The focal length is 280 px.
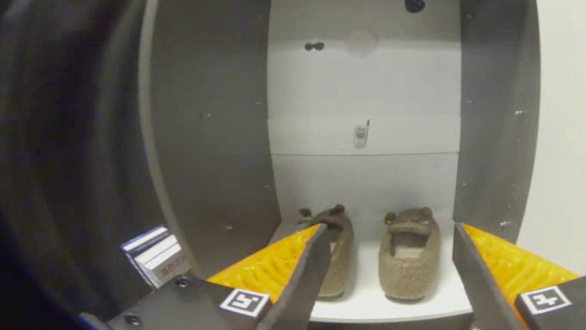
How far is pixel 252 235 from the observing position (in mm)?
422

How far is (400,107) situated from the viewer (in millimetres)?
445

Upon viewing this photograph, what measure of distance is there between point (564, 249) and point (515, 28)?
26.1cm

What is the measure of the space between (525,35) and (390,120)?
11.46 inches

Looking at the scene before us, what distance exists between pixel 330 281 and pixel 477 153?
0.29m

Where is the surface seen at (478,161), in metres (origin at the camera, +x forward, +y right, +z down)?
(0.348, 0.263, 0.002)

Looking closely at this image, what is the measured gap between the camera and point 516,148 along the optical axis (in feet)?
0.75

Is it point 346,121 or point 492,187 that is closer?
point 492,187

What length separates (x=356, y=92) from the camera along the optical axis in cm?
45.7

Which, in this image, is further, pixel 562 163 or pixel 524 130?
pixel 524 130

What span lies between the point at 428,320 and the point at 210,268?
0.831 ft

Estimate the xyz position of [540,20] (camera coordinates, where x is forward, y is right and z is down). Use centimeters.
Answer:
(14.3, 20.5, -14.2)

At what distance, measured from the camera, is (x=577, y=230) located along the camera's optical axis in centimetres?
13.0

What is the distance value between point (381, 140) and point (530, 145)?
281 mm

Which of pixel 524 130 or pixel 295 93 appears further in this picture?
pixel 295 93

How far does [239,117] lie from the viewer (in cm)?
39.5

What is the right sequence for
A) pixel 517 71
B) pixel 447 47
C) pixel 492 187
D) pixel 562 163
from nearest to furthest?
1. pixel 562 163
2. pixel 517 71
3. pixel 492 187
4. pixel 447 47

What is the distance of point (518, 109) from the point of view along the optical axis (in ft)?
0.71

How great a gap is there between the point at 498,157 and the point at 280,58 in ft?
1.29

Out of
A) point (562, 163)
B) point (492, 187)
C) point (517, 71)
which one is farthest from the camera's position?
point (492, 187)

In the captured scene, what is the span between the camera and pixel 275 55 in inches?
18.54

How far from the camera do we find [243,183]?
408 mm

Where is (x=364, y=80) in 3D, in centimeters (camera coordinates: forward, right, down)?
(44.7, 11.7, -16.4)
